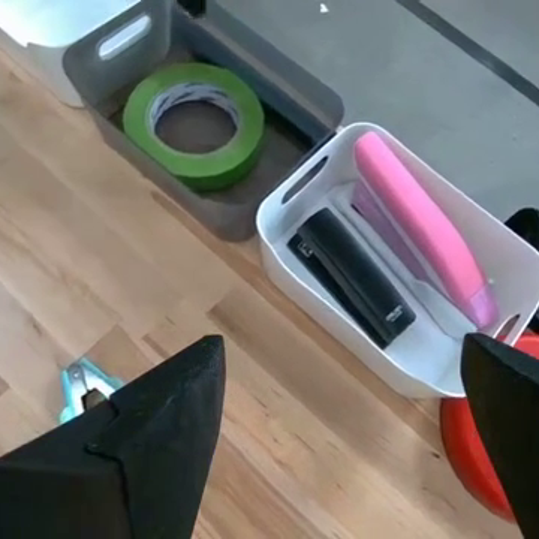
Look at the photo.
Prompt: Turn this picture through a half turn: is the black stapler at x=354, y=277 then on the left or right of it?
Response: Left

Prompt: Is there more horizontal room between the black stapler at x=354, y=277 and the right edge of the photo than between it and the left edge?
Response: No

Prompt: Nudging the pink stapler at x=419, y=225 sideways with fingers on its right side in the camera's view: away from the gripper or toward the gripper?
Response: Toward the gripper

